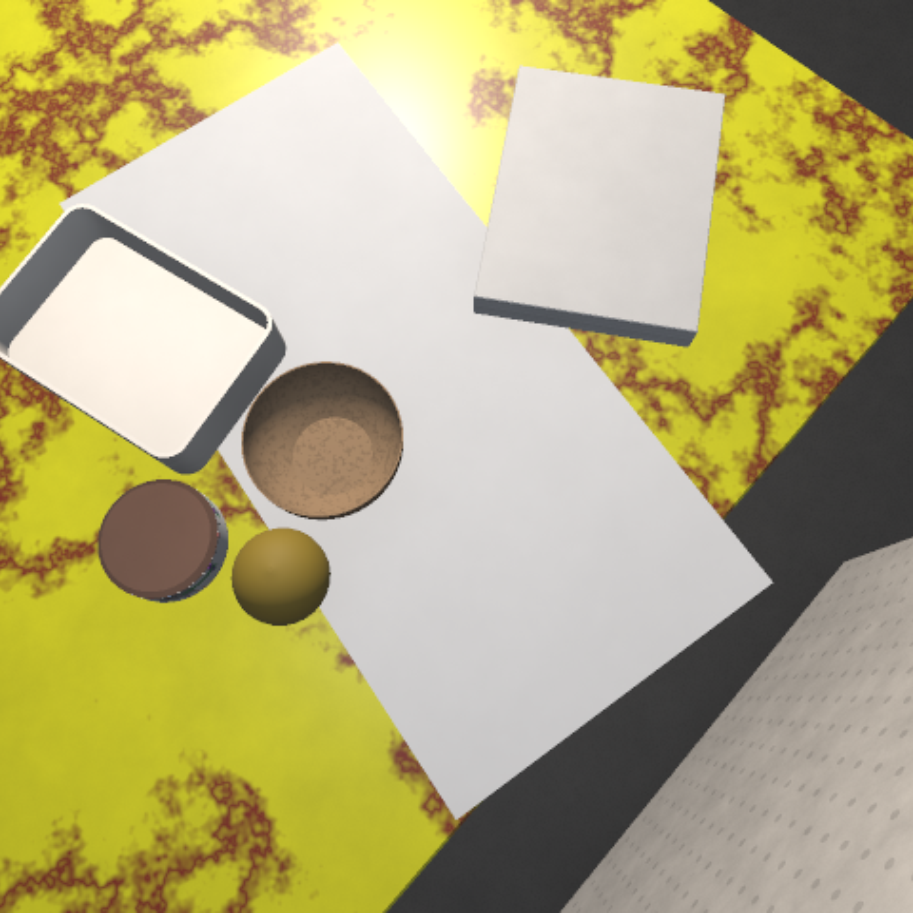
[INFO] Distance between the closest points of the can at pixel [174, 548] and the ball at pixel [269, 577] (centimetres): 1.8
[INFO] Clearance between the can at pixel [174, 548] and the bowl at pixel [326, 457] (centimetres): 3.7
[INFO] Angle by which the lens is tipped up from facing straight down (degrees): 16
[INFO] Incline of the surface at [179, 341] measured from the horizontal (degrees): 0
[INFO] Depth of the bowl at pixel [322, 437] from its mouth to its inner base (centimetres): 4.7
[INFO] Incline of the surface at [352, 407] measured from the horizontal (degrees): 40
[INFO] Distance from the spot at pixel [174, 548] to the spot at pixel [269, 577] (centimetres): 8.6
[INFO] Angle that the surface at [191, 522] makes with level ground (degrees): 0
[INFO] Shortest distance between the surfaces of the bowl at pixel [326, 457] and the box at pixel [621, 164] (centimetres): 10.3
